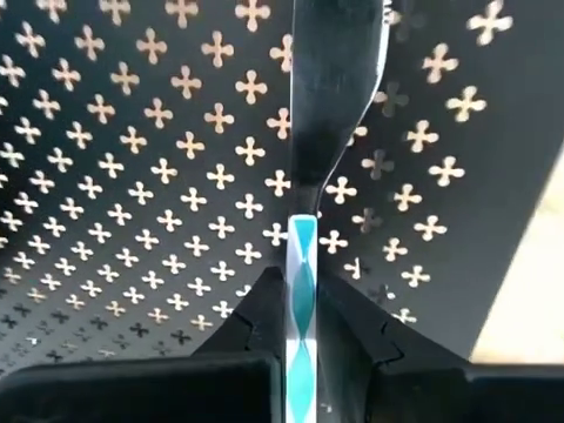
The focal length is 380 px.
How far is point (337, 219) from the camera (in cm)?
10.7
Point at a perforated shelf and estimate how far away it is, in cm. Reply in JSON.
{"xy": [122, 176], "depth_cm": 11.2}
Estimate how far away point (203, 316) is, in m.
0.135
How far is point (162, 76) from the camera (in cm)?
9.6
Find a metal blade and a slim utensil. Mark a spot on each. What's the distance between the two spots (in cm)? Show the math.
Metal blade: pixel (333, 82), depth ≈ 8.5 cm
Slim utensil: pixel (300, 295), depth ≈ 9.7 cm
Gap across the image ≈ 5.1 cm
Depth gap = 9.7 - 8.5 = 1.2 cm
Straight-line distance = √(gap across the image² + depth gap²) = √(5.1² + 1.2²) = 5.2 cm
